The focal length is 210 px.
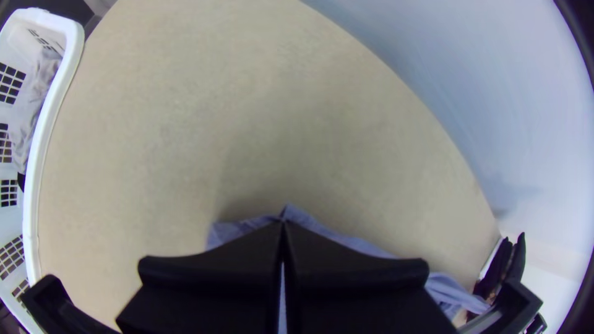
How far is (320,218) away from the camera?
187 millimetres

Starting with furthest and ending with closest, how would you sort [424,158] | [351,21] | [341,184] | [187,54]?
[351,21] → [424,158] → [341,184] → [187,54]

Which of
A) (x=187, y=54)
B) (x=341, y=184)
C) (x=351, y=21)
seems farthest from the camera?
(x=351, y=21)

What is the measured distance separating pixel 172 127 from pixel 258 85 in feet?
0.250

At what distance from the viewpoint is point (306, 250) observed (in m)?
0.062

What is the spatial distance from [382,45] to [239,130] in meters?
0.309

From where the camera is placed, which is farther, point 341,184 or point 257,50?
point 341,184

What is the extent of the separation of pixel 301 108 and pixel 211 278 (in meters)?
0.158

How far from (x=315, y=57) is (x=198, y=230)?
7.14 inches

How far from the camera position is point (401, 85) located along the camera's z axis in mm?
205

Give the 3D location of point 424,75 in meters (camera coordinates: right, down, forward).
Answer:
(0.260, -0.175, 0.299)

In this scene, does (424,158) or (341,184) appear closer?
(341,184)

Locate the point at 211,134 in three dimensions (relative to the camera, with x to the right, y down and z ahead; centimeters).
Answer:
(-5.4, -2.8, 15.6)

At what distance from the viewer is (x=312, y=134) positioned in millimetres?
178

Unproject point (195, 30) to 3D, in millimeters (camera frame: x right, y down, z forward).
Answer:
(-74, -121, 143)

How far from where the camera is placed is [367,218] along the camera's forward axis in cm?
20.2

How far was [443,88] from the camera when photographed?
11.53 inches

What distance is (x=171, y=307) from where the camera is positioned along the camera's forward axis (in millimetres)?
34

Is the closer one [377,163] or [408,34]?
[377,163]

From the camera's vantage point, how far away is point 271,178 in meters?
0.172

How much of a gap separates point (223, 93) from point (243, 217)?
0.101m

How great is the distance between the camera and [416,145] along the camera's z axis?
216 mm

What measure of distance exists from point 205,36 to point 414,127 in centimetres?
24.0
